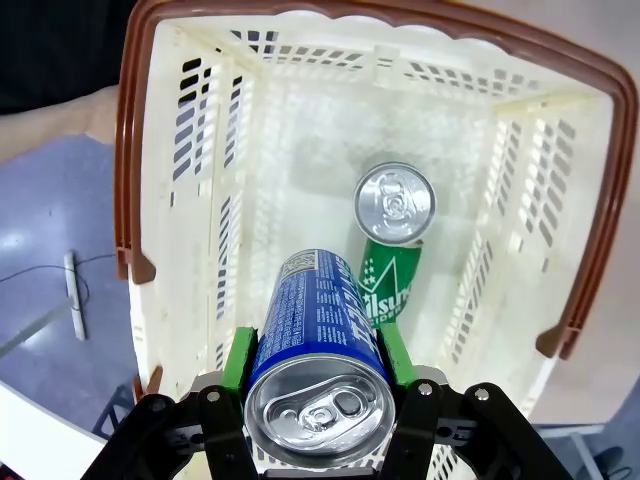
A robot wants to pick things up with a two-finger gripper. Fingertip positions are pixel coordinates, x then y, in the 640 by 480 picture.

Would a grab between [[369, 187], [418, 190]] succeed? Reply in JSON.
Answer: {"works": false, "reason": "too_narrow"}

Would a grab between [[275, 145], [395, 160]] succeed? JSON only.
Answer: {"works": false, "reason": "finger_hits_object"}

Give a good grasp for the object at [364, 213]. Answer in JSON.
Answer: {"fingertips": [[344, 217], [440, 177]]}

